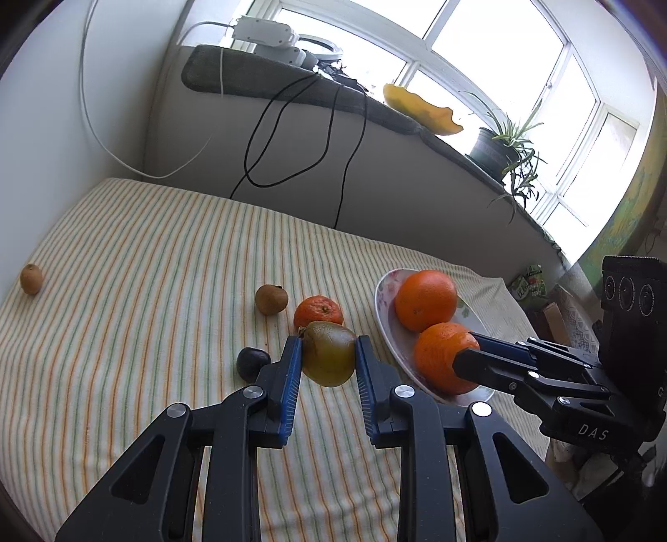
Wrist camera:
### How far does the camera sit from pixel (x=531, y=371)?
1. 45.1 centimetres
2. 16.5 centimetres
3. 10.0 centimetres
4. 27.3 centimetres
3. 10.0 centimetres

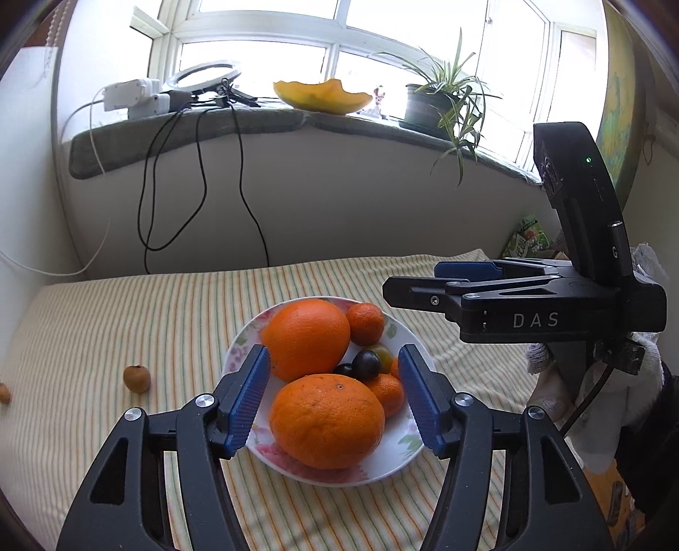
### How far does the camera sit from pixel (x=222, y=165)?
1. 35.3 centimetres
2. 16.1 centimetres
1. 35.3 centimetres

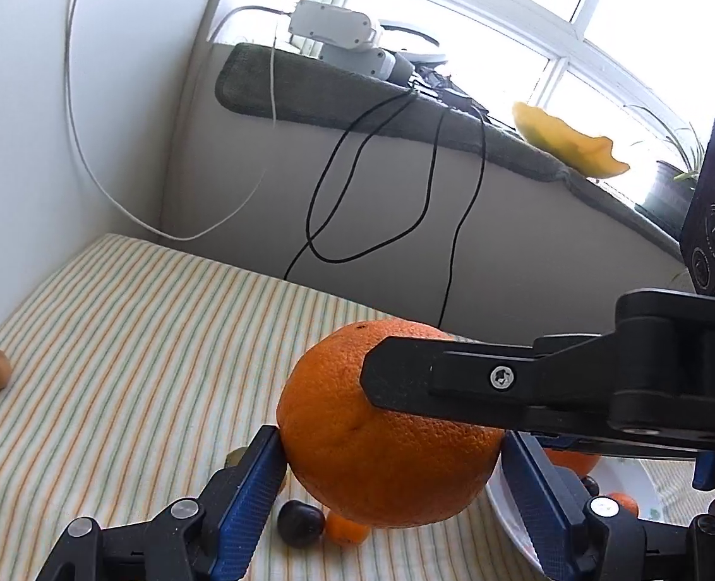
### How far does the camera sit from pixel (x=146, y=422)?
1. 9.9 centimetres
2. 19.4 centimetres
2. 19.4 centimetres

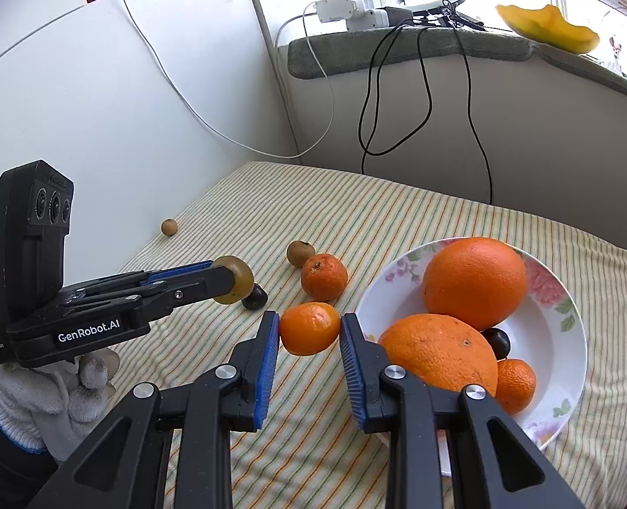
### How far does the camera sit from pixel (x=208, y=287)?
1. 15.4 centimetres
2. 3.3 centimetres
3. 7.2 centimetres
1. 15.4 centimetres

